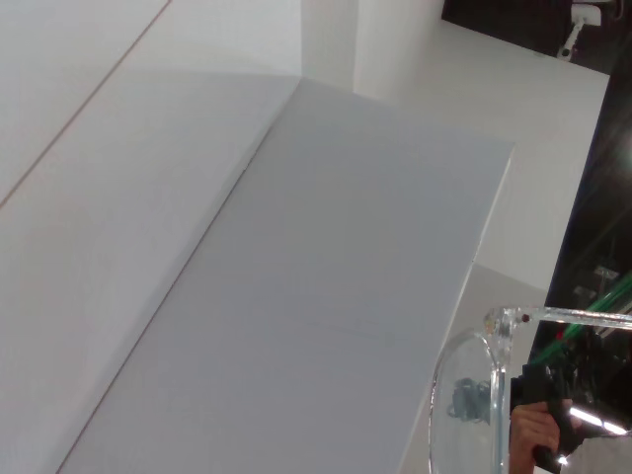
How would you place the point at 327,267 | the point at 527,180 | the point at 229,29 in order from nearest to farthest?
the point at 229,29
the point at 327,267
the point at 527,180

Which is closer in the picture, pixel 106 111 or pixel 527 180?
pixel 106 111

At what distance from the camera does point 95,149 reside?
1.820 ft

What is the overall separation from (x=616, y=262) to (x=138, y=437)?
141.81 inches

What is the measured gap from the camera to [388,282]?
2.769 feet

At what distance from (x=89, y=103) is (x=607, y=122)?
315.7 centimetres

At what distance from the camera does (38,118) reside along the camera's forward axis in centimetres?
46.9

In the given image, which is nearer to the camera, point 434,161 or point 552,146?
point 434,161

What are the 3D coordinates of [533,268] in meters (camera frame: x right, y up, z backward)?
(0.687, -0.086, -1.856)

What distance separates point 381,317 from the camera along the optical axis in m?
0.820

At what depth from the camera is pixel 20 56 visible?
1.409 ft

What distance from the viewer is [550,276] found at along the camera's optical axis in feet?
6.090

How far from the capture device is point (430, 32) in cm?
227.5

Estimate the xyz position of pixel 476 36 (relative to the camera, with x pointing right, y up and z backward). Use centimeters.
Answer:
(64.5, 79.0, -234.5)

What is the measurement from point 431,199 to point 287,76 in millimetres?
302

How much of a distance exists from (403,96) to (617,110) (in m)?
1.494

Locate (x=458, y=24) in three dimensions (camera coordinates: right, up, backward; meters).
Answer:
(0.585, 0.848, -2.380)

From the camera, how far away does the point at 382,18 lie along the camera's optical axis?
152.6 cm

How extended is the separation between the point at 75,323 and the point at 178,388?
0.187 metres

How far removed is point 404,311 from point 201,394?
0.952ft

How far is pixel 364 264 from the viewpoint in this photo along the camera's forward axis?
857mm

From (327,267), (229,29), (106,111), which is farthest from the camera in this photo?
(327,267)

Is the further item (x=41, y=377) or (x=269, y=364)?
(x=269, y=364)
